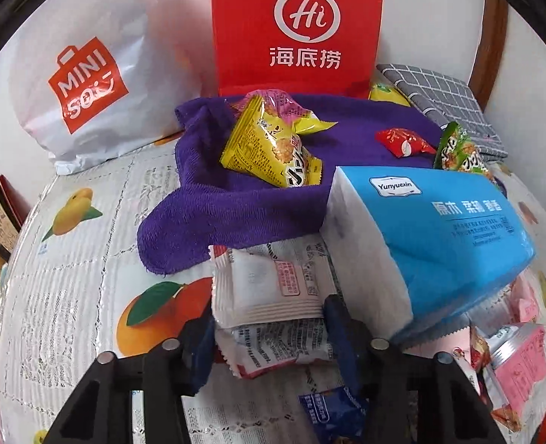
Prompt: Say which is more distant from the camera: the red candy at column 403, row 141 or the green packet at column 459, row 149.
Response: the red candy

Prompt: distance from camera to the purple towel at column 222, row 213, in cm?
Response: 12.6 centimetres

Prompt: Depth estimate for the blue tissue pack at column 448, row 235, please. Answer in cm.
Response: 8.2 centimetres

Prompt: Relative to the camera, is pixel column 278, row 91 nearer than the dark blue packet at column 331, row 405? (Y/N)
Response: N

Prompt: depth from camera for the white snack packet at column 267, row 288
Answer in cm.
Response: 10.2 centimetres

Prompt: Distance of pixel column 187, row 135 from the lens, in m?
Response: 0.177 metres

